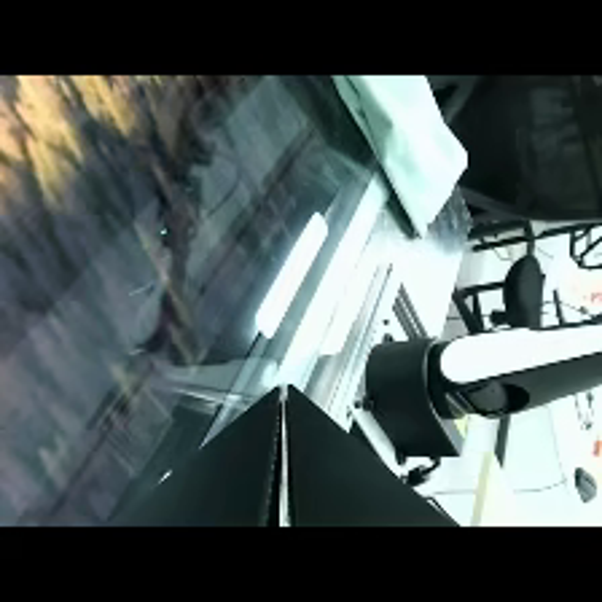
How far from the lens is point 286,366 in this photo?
0.62m

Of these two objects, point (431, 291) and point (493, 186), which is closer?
point (431, 291)

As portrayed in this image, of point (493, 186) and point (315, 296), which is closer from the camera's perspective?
point (315, 296)

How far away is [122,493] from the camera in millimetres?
453

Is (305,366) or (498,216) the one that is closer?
(305,366)

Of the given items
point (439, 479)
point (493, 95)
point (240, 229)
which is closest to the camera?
point (240, 229)

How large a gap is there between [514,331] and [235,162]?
33.3 cm

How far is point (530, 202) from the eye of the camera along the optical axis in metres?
1.59

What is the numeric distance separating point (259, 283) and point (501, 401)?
27.4 centimetres

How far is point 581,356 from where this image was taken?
0.63m

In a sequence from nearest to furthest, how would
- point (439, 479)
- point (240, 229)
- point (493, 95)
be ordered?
1. point (240, 229)
2. point (439, 479)
3. point (493, 95)

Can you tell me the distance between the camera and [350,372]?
2.309 ft

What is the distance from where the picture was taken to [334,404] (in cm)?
67.4

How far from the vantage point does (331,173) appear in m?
0.76

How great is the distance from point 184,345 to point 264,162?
0.23 metres

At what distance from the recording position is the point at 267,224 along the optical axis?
0.64 metres

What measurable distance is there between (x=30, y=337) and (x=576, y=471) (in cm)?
146.3

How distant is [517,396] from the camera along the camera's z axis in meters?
0.66

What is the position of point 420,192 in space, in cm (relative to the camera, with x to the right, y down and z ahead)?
(19.4, -16.6, 89.6)

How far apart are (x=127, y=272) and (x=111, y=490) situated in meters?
0.16

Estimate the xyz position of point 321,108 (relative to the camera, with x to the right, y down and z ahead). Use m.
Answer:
(0.047, -0.236, 0.750)

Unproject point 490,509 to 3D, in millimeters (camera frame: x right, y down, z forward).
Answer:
(299, 283, 919)

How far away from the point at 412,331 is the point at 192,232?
43.2cm
